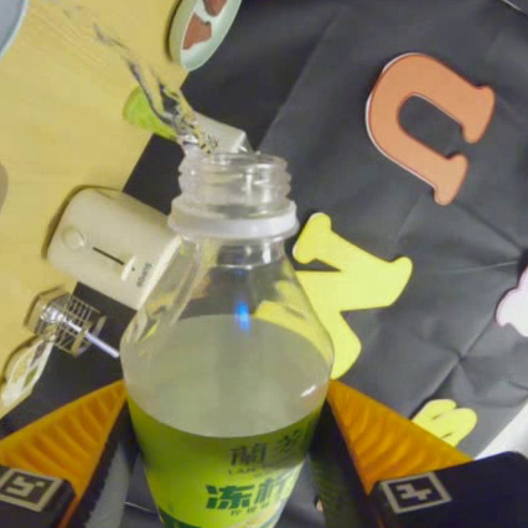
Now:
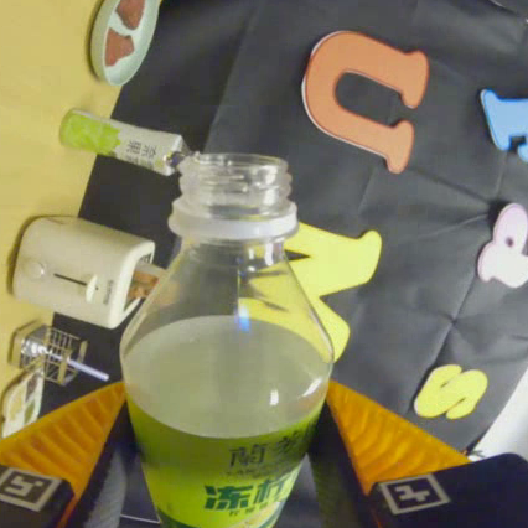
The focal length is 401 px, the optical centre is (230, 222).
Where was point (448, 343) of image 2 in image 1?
[450, 379]
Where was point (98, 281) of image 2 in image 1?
[136, 263]
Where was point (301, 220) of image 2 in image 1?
[337, 232]
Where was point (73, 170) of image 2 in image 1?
[128, 146]
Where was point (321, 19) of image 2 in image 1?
[399, 37]
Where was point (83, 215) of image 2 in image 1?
[127, 190]
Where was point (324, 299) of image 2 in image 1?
[343, 314]
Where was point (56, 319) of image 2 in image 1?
[79, 288]
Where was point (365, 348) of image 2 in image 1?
[371, 368]
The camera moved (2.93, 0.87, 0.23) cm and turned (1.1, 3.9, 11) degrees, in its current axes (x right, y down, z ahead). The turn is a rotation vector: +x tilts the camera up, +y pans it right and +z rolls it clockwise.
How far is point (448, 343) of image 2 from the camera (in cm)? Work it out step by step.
Same point in image 1: (450, 379)
Lens distortion: too large to triangulate
Depth ≈ 90.4 cm
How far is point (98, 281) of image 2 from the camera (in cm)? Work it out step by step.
Same point in image 1: (136, 263)
Lens distortion: too large to triangulate
Depth ≈ 53.8 cm
